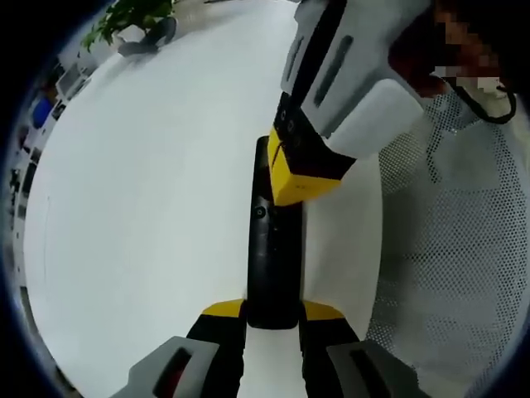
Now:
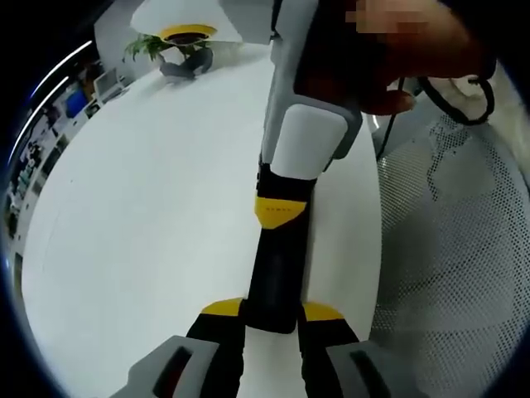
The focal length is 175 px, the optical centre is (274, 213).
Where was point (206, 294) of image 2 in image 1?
[204, 299]
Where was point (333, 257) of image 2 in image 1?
[330, 247]
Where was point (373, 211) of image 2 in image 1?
[371, 190]
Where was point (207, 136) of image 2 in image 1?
[176, 115]
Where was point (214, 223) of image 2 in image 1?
[197, 221]
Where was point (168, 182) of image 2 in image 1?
[141, 179]
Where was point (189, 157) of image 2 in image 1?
[159, 145]
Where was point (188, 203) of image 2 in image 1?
[166, 201]
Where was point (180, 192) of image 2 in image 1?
[155, 189]
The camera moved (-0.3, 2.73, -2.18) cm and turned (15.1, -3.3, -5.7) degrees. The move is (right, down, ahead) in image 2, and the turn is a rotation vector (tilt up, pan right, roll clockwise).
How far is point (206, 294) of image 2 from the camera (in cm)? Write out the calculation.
In image 1: (204, 299)
Lens distortion: too large to triangulate
Depth by eye ≈ 12.7 cm
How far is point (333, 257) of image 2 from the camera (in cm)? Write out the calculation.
In image 1: (330, 247)
Lens distortion: small
Without the rotation = (330, 247) rotated by (-15.1, 3.3, 5.7) degrees = (341, 307)
Shift in y = 307 − 257 = 50 px
Pixels from centre = 307 − 213 = 94 px
Depth = (focal length × move down − pixels from centre × move ahead) ÷ shift = (175 × 2.73 − 94 × (-2.18)) ÷ 50 = (477.75 − (-204.92)) ÷ 50 = 682.67 ÷ 50 = 13.7 cm
